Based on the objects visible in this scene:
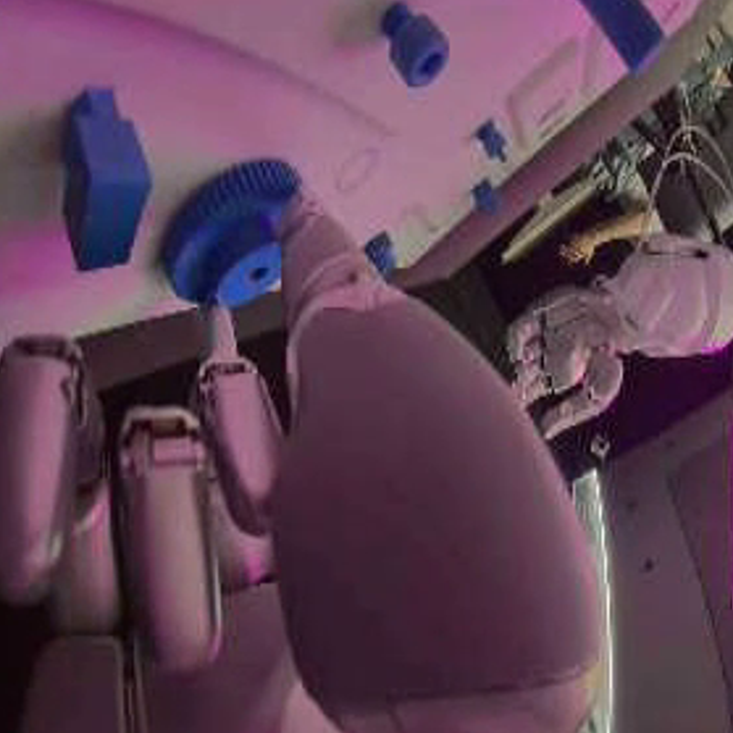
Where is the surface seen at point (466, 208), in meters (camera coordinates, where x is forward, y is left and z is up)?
(0.357, -0.107, 0.131)

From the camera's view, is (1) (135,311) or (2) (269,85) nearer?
(2) (269,85)

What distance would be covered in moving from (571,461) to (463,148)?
9.571 ft

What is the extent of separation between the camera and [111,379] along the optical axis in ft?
0.561

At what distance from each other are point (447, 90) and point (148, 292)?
0.477ft

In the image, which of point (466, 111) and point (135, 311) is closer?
point (135, 311)

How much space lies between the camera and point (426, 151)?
184 millimetres

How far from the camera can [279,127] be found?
0.102 metres

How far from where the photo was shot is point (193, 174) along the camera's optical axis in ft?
0.307

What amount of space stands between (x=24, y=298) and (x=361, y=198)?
0.160 metres

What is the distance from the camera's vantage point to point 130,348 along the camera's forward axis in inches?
6.39

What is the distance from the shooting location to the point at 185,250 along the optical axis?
0.101m

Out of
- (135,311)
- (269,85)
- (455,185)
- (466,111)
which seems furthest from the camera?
(455,185)

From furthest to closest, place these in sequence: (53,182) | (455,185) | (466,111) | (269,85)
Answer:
(455,185), (466,111), (269,85), (53,182)

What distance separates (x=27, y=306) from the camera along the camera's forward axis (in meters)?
0.079

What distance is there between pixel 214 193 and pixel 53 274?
0.183ft

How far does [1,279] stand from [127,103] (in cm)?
5.6

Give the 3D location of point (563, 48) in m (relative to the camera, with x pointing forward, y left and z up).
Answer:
(0.159, -0.118, 0.143)

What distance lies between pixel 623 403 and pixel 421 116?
2868mm

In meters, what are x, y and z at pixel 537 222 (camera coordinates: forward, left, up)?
(1.498, -0.791, 0.522)

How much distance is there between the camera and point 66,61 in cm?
4.2

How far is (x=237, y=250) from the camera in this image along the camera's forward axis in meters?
0.108
